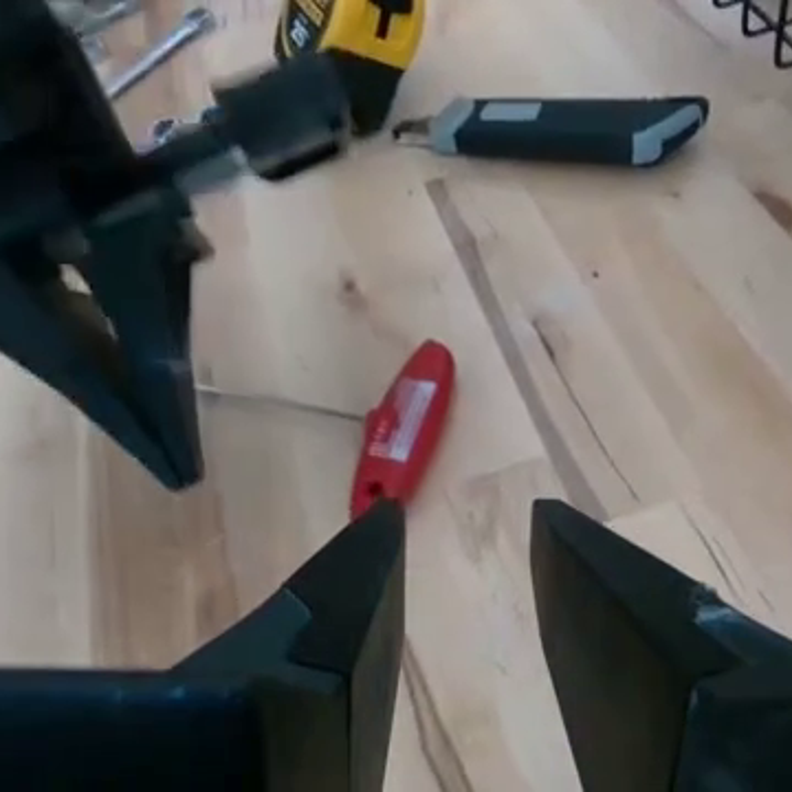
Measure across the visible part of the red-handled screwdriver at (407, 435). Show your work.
Physical span ~ 2.8 cm
Endpoints: (367, 420), (437, 446)
Span in the image = sqrt((437 - 367)**2 + (446 - 420)**2) = 75 px
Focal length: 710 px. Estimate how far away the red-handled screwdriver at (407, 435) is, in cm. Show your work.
Depth = focal length * physical span / span in the image = 710 * 2.8 / 75 = 26.5 cm
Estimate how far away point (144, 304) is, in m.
0.200
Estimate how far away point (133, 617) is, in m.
0.248
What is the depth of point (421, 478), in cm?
25.8
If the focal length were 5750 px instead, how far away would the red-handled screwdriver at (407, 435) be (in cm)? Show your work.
Depth = focal length * physical span / span in the image = 5750 * 2.8 / 75 = 214.7 cm
